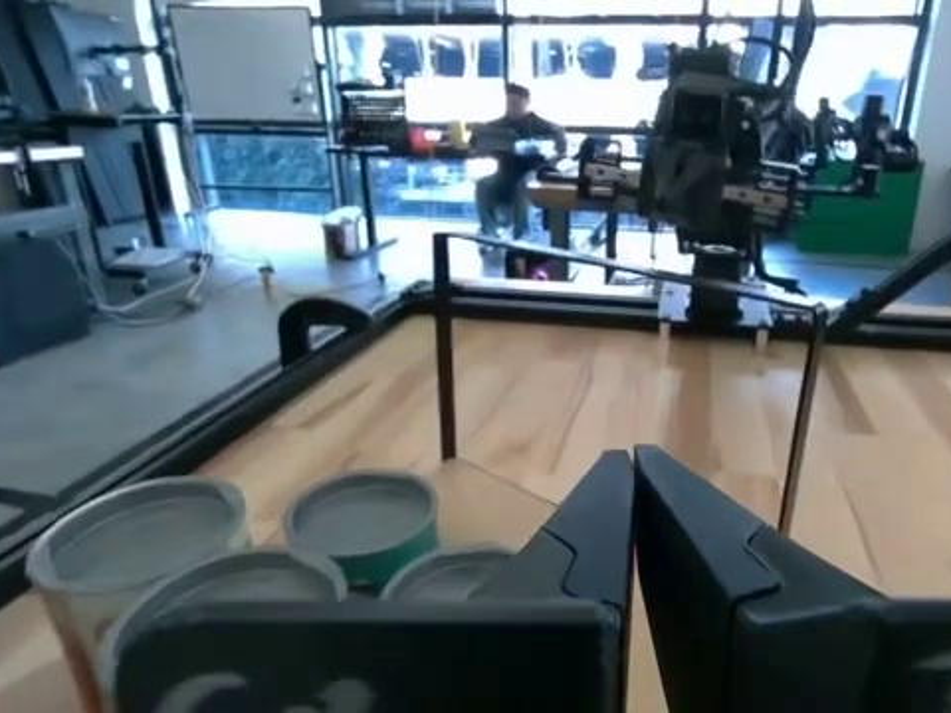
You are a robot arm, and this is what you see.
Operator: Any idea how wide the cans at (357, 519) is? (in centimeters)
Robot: Approximately 6.1 cm
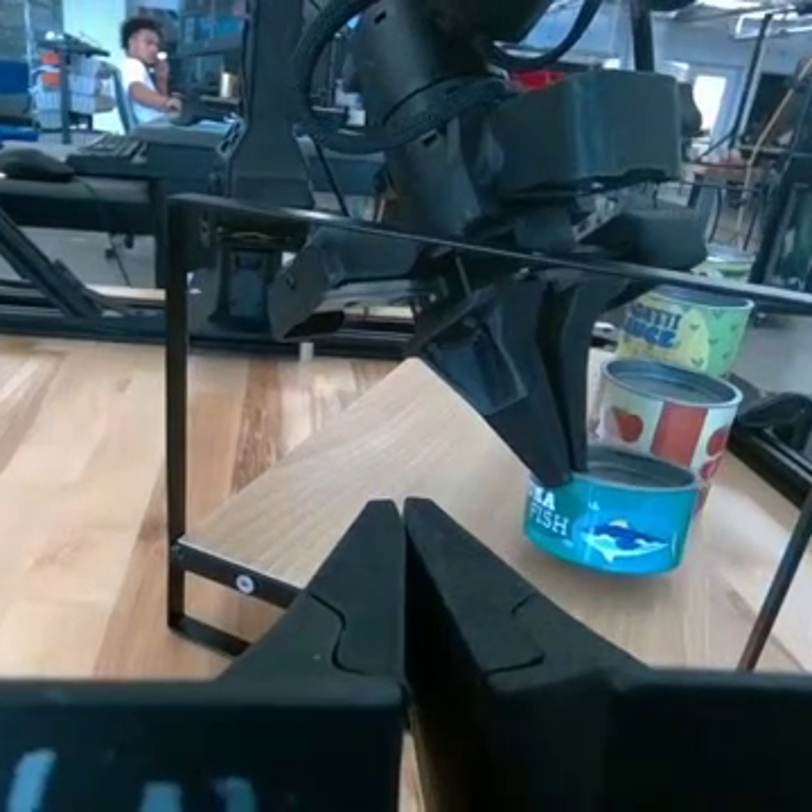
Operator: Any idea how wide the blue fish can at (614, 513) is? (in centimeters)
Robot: Approximately 6.4 cm
